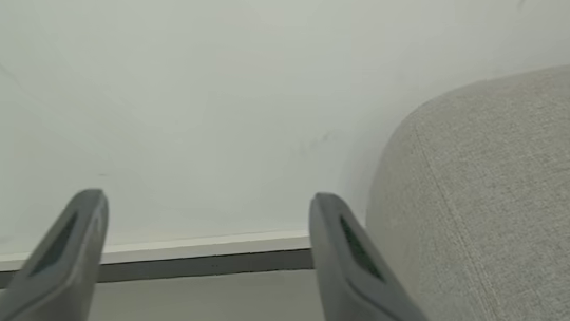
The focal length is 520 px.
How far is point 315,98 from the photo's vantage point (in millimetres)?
619

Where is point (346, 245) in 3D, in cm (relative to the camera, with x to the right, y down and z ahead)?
(1.0, 1.5, 9.2)

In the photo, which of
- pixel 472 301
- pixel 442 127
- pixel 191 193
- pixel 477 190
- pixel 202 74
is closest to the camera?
pixel 472 301

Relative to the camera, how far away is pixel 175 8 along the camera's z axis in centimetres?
55.6

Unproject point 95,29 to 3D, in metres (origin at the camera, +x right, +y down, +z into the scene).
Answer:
(-0.219, -0.151, 0.565)

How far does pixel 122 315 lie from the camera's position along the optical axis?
72.8 cm

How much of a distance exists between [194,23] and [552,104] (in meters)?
0.358

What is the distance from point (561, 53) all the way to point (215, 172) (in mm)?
418

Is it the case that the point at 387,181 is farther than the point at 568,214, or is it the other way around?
the point at 387,181

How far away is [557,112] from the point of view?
1.241 ft

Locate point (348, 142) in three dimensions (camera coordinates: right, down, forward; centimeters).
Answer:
(7.4, -2.3, 65.3)

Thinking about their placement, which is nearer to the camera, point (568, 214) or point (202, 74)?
point (568, 214)

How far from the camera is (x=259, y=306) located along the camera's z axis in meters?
0.719

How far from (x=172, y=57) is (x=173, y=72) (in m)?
0.019

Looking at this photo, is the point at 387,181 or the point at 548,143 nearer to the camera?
the point at 548,143

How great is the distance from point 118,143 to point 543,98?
0.475m

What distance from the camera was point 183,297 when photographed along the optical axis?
0.745 metres

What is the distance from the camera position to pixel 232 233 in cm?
73.4

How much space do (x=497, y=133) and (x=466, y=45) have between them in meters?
0.236

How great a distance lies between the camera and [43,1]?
1.789 ft

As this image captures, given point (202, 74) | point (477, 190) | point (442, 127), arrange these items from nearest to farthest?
point (477, 190) < point (442, 127) < point (202, 74)

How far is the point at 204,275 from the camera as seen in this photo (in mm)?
775

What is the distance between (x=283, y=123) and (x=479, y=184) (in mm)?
318
